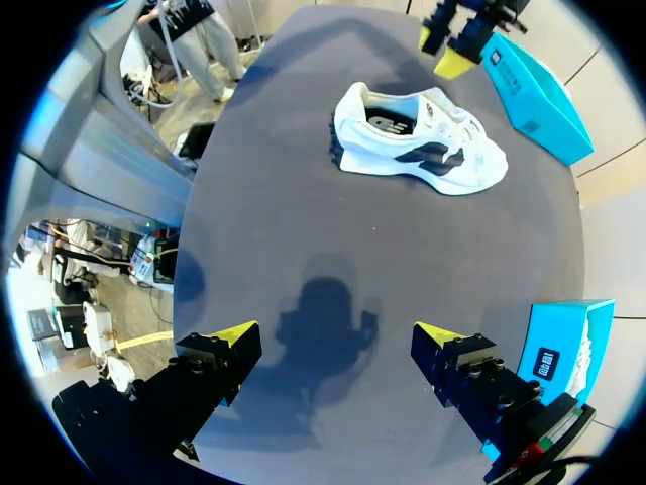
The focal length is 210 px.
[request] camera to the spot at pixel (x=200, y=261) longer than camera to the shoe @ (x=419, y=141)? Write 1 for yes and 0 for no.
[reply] 1
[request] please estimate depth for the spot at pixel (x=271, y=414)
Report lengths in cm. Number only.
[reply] 24.8
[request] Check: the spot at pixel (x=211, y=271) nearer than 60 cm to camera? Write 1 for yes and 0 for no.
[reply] 1
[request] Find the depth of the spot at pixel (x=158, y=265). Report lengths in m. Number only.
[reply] 0.722
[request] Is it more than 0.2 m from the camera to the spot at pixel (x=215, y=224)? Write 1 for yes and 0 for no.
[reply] 1
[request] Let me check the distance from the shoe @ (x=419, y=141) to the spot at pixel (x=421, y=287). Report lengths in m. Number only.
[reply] 0.189
